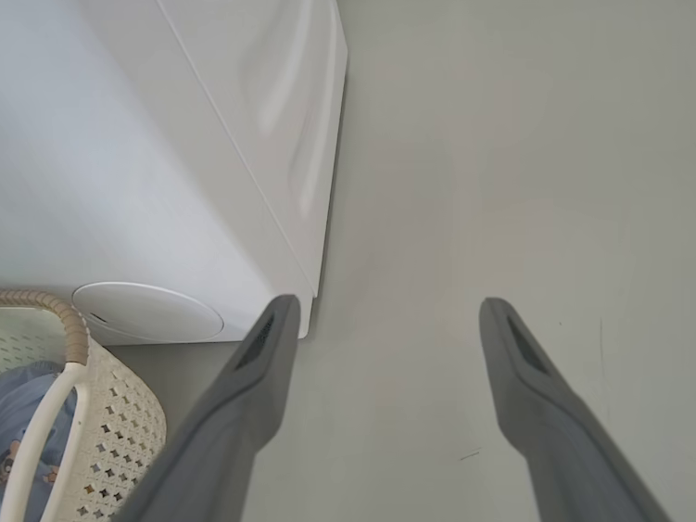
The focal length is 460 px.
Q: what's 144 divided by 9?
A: 16
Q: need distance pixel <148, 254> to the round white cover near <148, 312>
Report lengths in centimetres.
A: 9.5 centimetres
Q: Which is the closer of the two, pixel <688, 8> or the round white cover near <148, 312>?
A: the round white cover near <148, 312>
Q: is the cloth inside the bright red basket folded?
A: The basket isn't red, it's off-white, and the blue cloth in it looks loosely bunched.
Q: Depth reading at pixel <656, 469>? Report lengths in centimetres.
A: 29.6 centimetres
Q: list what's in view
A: white appliance, basket with cloth, gripper fingers, floor
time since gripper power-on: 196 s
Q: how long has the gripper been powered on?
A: The gripper has been powered on for 196 s.
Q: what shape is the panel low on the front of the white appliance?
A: oval
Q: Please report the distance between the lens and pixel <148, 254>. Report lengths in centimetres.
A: 27.7 centimetres
